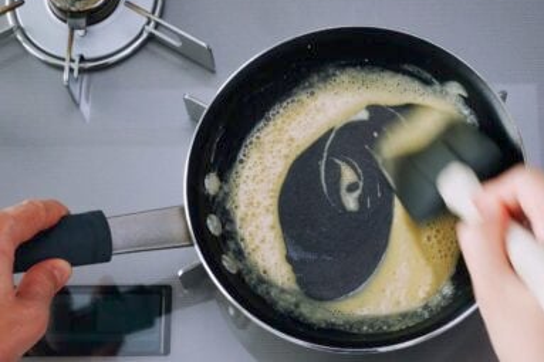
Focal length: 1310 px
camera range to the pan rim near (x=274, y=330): 94.1 cm.
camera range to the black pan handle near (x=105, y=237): 92.4 cm.
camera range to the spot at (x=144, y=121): 103.7 cm.
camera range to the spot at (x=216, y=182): 100.6 cm.
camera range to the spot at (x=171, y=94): 104.3 cm.
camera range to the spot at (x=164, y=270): 101.1 cm.
